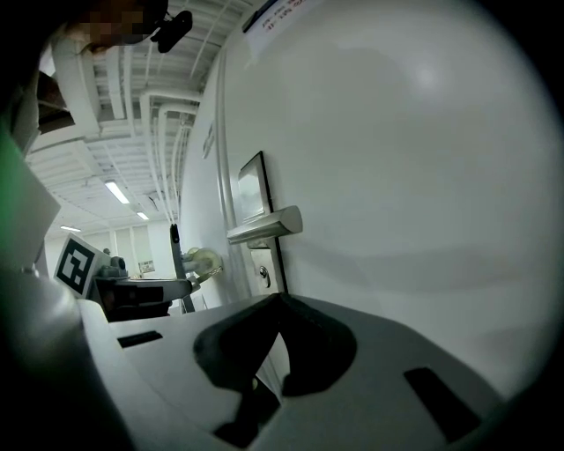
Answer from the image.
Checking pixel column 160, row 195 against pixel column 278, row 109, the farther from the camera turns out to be pixel column 160, row 195.
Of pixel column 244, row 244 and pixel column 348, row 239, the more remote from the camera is pixel column 244, row 244.
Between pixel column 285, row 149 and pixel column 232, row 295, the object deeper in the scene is pixel column 232, row 295.
